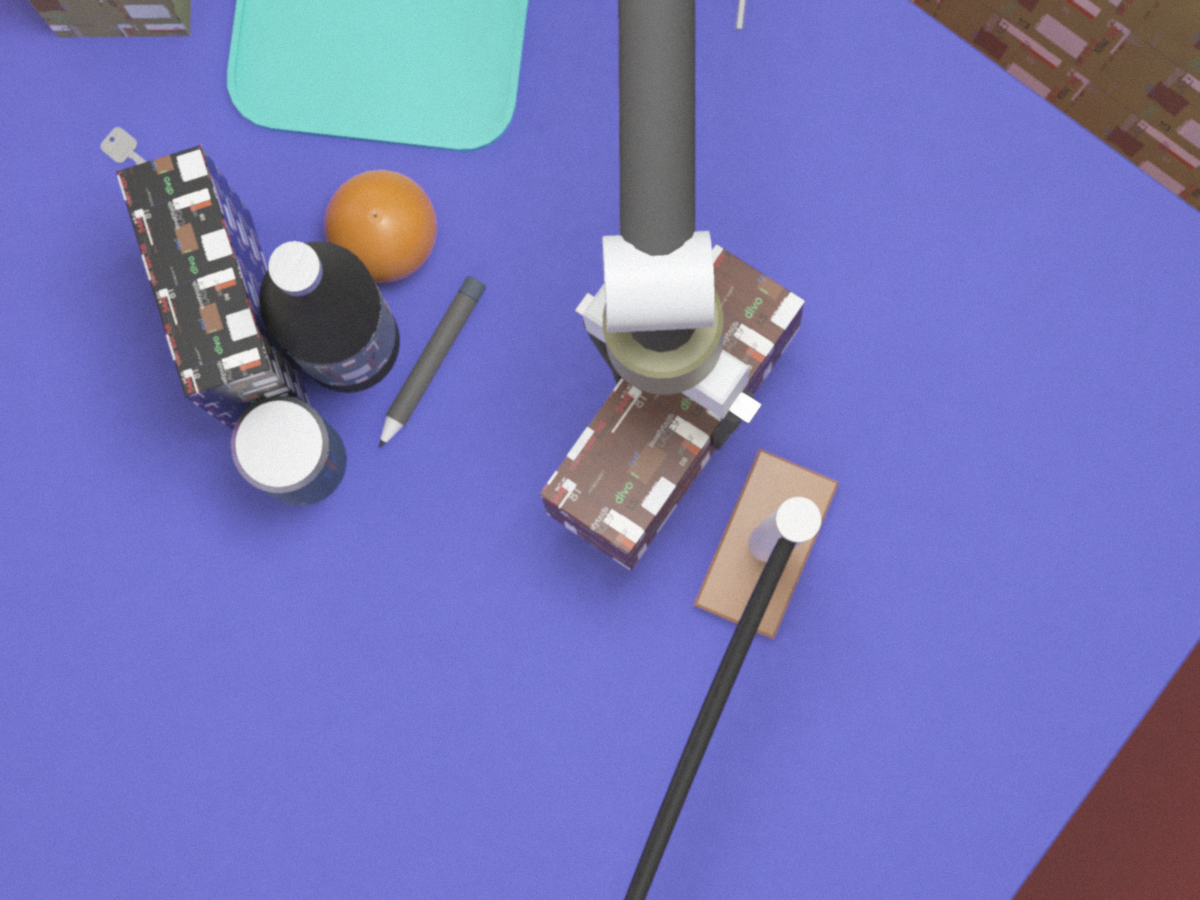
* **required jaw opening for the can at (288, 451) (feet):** 0.2
